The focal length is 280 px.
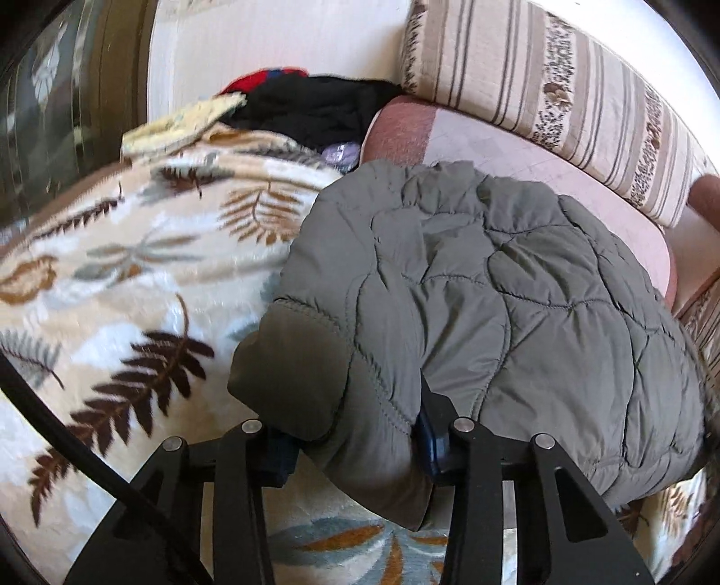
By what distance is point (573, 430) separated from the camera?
10.9 centimetres

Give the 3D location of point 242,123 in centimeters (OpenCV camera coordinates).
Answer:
(-23.9, -36.6, 45.0)

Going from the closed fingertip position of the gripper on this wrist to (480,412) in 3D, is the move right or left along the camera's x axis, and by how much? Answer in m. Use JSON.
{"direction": "right", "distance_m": 0.061}

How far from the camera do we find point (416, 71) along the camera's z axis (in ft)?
1.095

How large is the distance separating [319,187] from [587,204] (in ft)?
1.518

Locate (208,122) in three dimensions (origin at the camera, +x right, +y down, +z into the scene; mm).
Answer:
(-308, -368, 420)

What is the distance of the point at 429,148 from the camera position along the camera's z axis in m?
0.370

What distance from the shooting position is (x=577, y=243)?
0.175m

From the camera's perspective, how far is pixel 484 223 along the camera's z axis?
0.209 m

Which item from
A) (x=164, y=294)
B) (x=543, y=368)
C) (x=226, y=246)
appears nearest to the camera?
(x=543, y=368)

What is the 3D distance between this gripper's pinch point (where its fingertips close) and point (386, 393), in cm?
4.9

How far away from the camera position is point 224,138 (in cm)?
41.7

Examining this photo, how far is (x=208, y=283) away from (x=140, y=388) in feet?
0.363

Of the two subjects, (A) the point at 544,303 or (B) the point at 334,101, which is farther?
(B) the point at 334,101

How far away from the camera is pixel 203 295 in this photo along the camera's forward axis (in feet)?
0.673

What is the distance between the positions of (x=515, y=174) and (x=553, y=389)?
1.200 feet

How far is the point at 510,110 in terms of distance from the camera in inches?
12.96

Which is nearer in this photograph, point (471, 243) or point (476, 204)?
point (471, 243)

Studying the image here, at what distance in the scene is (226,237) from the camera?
281mm

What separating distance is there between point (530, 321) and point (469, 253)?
0.065m

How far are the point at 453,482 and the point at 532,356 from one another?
105mm

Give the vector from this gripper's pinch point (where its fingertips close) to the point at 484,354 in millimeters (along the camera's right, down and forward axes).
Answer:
(69, -6, 8)

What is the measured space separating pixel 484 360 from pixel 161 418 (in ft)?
0.646

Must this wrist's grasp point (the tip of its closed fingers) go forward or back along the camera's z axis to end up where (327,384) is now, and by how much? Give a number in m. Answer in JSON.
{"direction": "back", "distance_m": 0.054}

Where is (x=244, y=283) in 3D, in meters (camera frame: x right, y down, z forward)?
(-0.102, -0.016, 0.233)

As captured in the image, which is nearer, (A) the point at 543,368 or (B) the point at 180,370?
(A) the point at 543,368

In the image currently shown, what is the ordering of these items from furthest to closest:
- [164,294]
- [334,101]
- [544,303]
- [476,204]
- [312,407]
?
[334,101], [476,204], [164,294], [544,303], [312,407]
